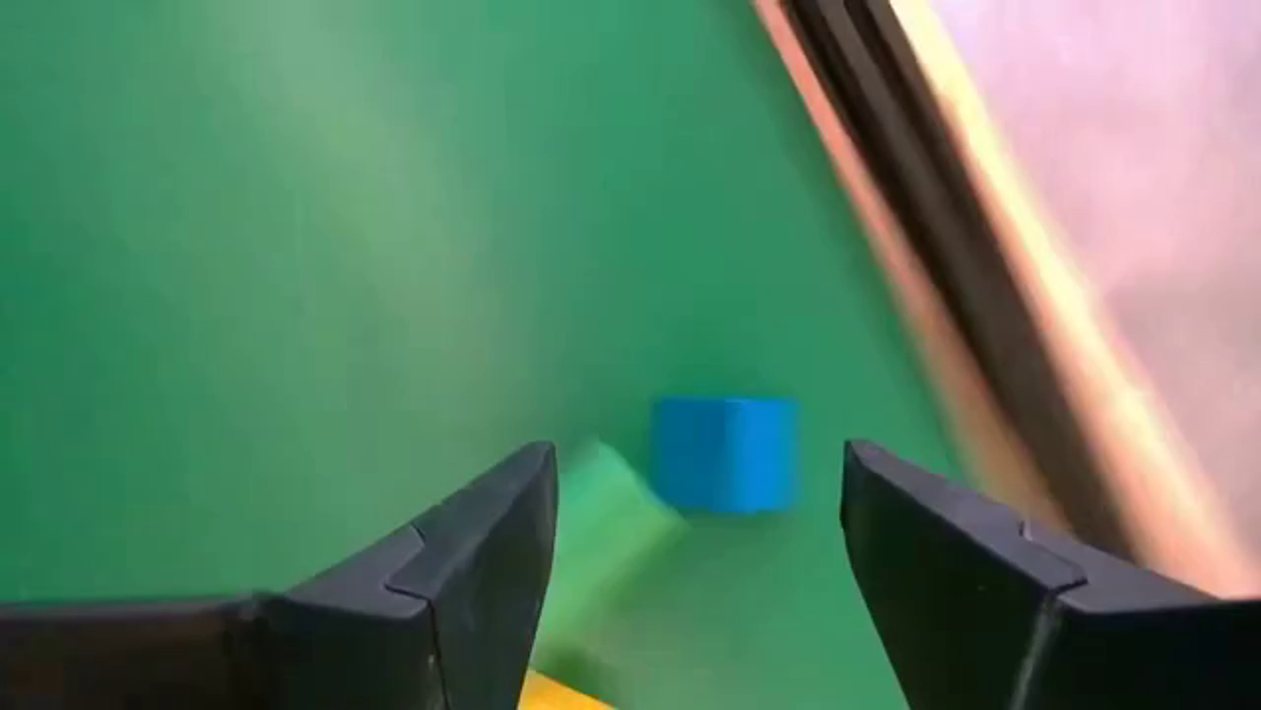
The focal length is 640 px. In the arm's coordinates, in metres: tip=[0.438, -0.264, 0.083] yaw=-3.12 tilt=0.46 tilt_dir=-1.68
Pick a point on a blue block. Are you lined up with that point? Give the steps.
Blue block: at (724, 440)
Going straight down, the gripper lands at: (663, 448)
Offset right in the image ≈ 0.015 m
Offset up in the image ≈ 0.003 m
Image right, in the arm's axes = (cos(yaw), sin(yaw)) = (cos(-3.12), sin(-3.12)) = (-1.000, -0.022)
Image up, in the arm's axes = (-sin(yaw), cos(yaw)) = (0.022, -1.000)
Move = offset right × image right + offset up × image up = 0.015 × (-1.000, -0.022) + 0.003 × (0.022, -1.000) = (-0.015, -0.003) m
New position = tip + move = (0.438, -0.264) + (-0.015, -0.003) = (0.423, -0.267) m
Length of the move = √((-0.015)² + (-0.003)²) = 0.015 m
Lined up (within 0.02 m)? 0.015 < 0.02, so yes
